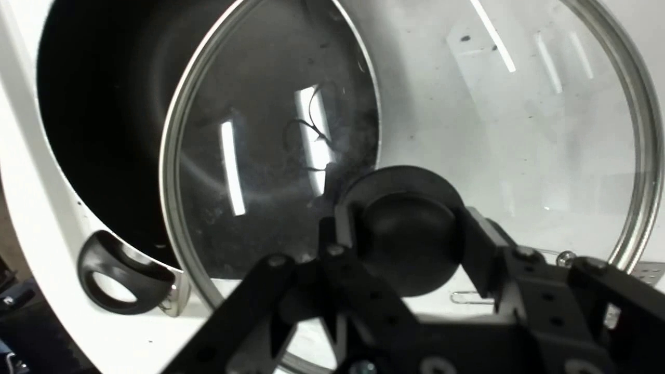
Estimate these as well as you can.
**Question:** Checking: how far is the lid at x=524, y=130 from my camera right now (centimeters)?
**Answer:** Depth: 33.4 centimeters.

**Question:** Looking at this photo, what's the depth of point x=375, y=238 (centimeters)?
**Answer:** 15.3 centimeters.

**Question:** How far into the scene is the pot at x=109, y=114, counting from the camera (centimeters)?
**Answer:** Maybe 34.8 centimeters.

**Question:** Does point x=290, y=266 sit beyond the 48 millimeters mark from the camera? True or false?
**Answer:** True.

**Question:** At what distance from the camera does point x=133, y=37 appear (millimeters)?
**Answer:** I'd estimate 339 millimeters.

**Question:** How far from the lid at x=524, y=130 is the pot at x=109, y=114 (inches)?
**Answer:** I get 14.7 inches.

